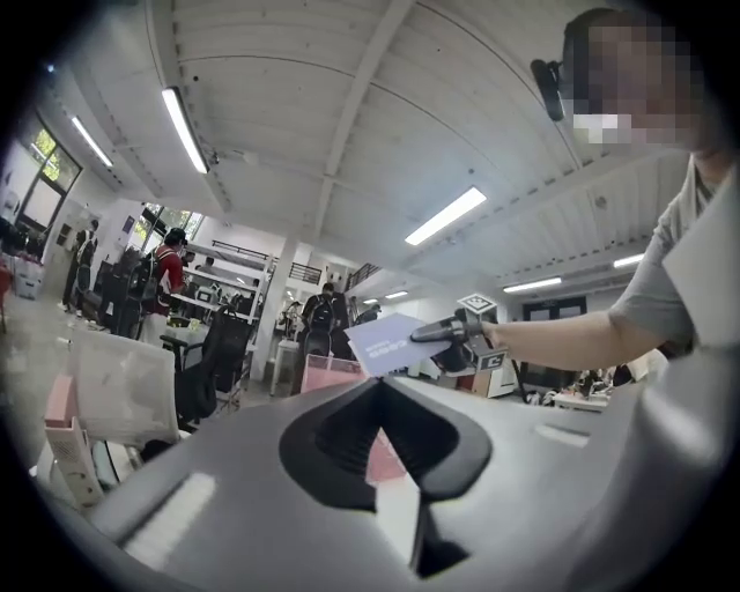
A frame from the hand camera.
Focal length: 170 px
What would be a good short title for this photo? Busy workshop through a fisheye lens
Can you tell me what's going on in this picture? In a bright indoor workspace with several people in the background, a person with a blurred face reaches out with a dark gripper-like device on their hand near a pale purple card or box.
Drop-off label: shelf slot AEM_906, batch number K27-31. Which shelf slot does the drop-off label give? The label gives shelf slot AEM_906.
Which is nearer to the camera, would you say: the spot at pixel 479,242 or the spot at pixel 382,161? the spot at pixel 382,161
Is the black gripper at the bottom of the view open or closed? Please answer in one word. Closed
At what distance from the camera does the point near 330,371 appear? I need it in centimetres. 63 cm
How far away does the spot at pixel 473,259 sit from the point where this was shot? I need it in centimetres. 321 cm
